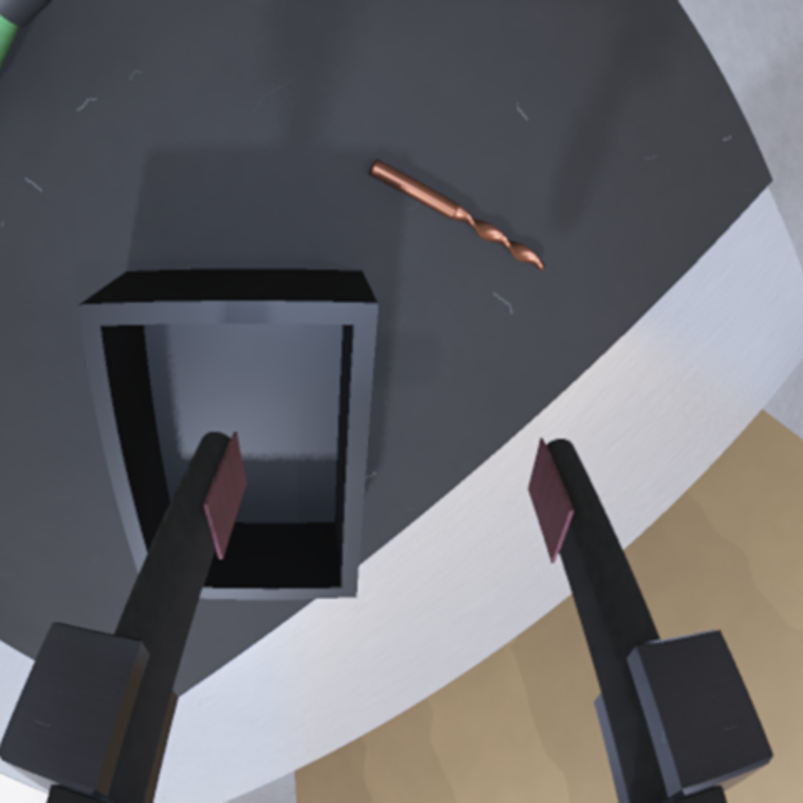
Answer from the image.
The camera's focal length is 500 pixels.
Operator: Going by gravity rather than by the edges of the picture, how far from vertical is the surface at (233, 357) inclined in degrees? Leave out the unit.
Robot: 90
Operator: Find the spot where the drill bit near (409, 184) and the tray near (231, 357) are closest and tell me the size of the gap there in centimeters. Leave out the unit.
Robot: 3.4
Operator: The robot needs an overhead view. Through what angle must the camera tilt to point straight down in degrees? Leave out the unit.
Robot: 29
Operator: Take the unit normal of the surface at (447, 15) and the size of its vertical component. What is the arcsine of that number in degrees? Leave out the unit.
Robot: 90
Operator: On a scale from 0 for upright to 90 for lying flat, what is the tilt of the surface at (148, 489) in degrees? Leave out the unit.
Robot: 0
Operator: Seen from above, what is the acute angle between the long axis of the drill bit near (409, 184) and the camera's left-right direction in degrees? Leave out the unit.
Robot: 30
